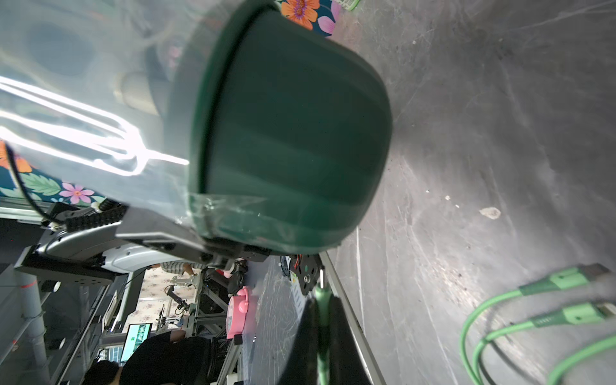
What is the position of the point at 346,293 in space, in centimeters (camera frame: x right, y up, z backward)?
(4.0, -13.5, -29.5)

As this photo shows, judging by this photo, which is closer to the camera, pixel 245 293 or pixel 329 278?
pixel 329 278

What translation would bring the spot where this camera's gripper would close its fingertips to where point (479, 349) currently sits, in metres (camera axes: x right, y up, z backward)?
(0.117, -0.060, -0.062)

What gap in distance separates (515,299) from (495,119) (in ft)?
0.410

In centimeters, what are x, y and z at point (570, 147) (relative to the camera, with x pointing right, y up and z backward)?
(15.8, 2.3, -13.4)

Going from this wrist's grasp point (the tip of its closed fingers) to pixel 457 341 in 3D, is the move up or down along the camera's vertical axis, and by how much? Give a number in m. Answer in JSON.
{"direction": "down", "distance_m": 0.063}

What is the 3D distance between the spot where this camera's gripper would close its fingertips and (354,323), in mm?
217

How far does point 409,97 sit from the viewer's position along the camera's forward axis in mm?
258

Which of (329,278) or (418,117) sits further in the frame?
(329,278)

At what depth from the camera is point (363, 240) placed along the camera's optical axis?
284mm

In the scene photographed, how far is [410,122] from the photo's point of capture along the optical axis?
250 millimetres

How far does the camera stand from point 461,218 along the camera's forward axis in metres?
0.184

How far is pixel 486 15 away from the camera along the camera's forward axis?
193 millimetres

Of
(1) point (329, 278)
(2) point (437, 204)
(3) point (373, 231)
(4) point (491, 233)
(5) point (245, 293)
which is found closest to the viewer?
(4) point (491, 233)

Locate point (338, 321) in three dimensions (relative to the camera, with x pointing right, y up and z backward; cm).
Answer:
(0.8, -4.4, -7.7)

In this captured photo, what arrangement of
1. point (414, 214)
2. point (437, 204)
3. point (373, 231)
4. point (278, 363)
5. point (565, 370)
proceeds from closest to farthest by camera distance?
point (565, 370), point (437, 204), point (414, 214), point (373, 231), point (278, 363)

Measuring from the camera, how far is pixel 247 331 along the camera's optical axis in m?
0.673

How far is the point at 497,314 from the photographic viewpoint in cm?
15.2

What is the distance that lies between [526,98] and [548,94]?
11 millimetres

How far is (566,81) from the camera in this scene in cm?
14.1

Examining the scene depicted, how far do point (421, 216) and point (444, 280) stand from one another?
5.7 cm

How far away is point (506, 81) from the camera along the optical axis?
172mm

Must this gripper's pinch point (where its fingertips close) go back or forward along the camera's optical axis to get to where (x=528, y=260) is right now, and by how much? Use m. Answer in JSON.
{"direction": "forward", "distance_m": 0.047}

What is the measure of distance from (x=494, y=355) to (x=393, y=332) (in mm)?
90

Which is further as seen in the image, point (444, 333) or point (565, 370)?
point (444, 333)

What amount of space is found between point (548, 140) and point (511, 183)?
0.032 meters

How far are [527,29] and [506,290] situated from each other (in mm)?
183
